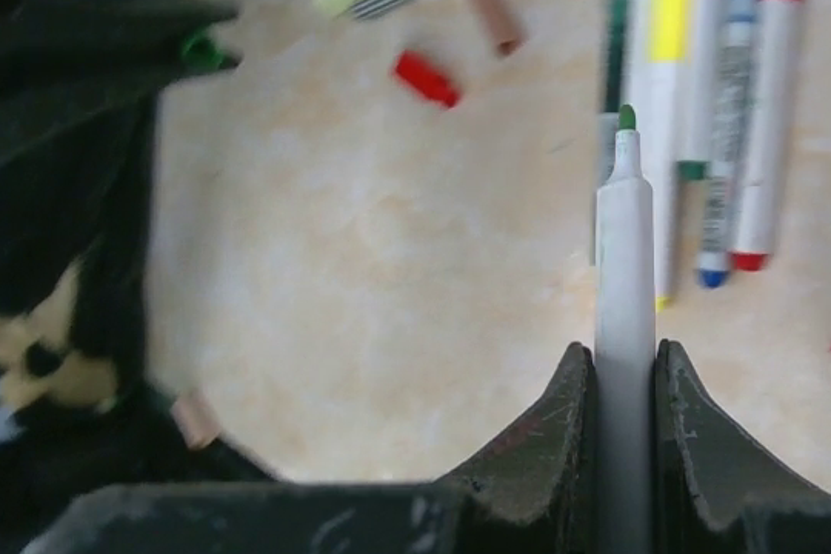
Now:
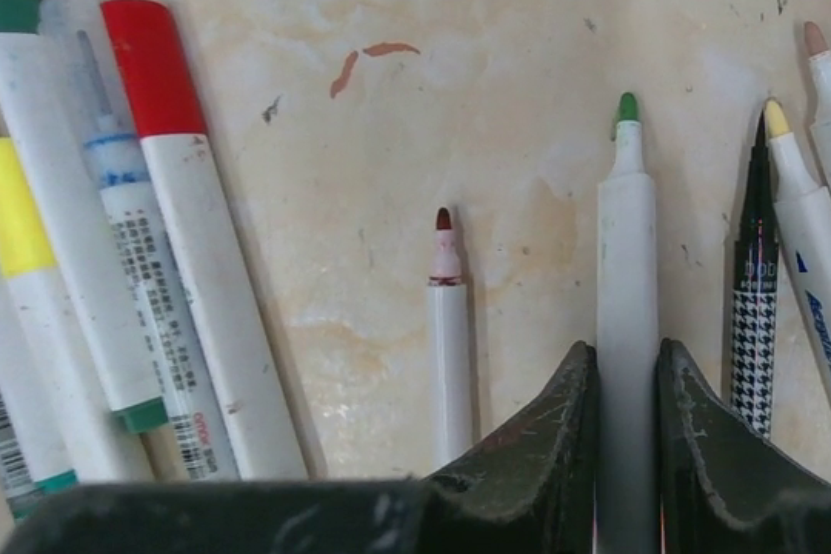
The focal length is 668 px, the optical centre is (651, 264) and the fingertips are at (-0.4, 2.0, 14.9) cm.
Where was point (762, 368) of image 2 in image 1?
out of view
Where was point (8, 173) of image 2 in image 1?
out of view
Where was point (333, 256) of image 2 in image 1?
out of view
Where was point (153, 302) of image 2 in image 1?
[734, 101]
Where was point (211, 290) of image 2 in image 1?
[769, 105]
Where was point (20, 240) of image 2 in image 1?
[671, 39]
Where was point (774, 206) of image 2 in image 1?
out of view
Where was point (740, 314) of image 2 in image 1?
out of view
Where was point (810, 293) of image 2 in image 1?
out of view
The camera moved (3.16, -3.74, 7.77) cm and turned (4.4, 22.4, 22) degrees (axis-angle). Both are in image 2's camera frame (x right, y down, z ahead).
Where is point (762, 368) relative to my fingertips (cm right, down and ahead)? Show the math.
Match in image 1: out of view, so can't triangulate
Depth ~ 14.3 cm
Right of the camera = (x - centre x) * depth / focal length = (762 - 651) * 14.3 / 668 = 2.4 cm
Down from the camera = (y - centre y) * depth / focal length = (368 - 264) * 14.3 / 668 = 2.2 cm
From the fingertips = (right, down, depth) - fingertips = (2.4, 2.2, 14.3) - (-0.4, 2.0, 14.9) = (2.8, 0.2, -0.6) cm
Between the fingers? maybe
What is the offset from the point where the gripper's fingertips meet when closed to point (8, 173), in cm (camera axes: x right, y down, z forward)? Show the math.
Match in image 1: out of view, so can't triangulate
Depth ~ 14.6 cm
Right of the camera ~ -14.3 cm
Down from the camera ~ -2.0 cm
From the fingertips = (right, down, depth) - fingertips = (-14.3, -2.0, 14.6) - (-0.4, 2.0, 14.9) = (-13.9, -4.0, -0.3) cm
Between the fingers? no
